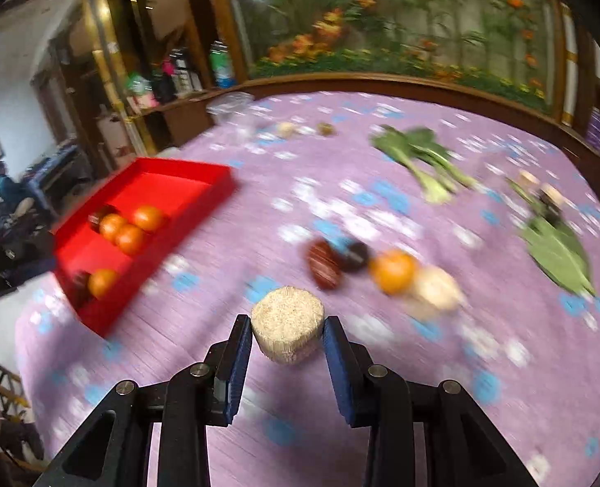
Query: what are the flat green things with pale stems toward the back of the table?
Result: leafy green vegetables
Query: Tell me the distance from the viewpoint to the spot at (183, 221). Measure in inches. A rough figure will do.
Result: 9
Query: At what distance from the camera does the darker round fruit at (356, 256) appear in inches? A rough figure will do.
Result: 7
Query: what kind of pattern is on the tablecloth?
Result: floral
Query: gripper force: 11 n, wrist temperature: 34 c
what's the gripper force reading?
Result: 11 n
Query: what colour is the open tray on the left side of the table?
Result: bright red
Query: How far back is the red date at (324, 264) relative to the purple flowered cloth at (330, 445), as seen by the camera in inches? A rough figure will do.
Result: 3
